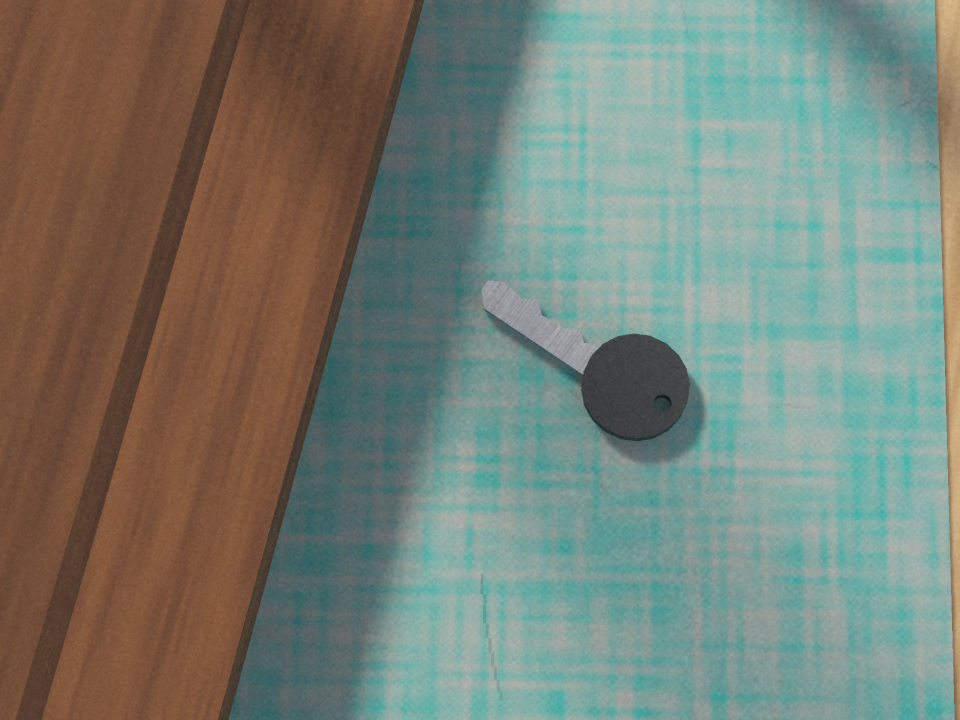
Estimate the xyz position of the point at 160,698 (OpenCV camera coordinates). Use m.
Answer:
(-0.065, 0.069, 0.570)

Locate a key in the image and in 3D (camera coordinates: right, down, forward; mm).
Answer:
(603,368), at (27, 2, 604)

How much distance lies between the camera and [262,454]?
584mm

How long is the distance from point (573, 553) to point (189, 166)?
223mm

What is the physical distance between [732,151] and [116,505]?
0.16m

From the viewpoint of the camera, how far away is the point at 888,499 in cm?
60.0

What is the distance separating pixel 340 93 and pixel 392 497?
0.09 metres

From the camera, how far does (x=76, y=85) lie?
1.270 feet

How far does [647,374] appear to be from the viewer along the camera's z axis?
604mm

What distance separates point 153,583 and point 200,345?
0.169ft

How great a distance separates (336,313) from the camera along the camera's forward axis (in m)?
0.61

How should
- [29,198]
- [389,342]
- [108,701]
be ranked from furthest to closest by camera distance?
[389,342], [108,701], [29,198]

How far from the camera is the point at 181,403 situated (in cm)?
58.7

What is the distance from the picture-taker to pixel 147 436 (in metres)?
0.58

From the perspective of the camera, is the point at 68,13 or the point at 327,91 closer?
the point at 68,13

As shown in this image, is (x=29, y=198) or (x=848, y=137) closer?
(x=29, y=198)

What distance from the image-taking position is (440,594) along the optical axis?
594 millimetres

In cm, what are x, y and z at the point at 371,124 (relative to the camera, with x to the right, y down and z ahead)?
(-2.3, -5.1, 60.4)
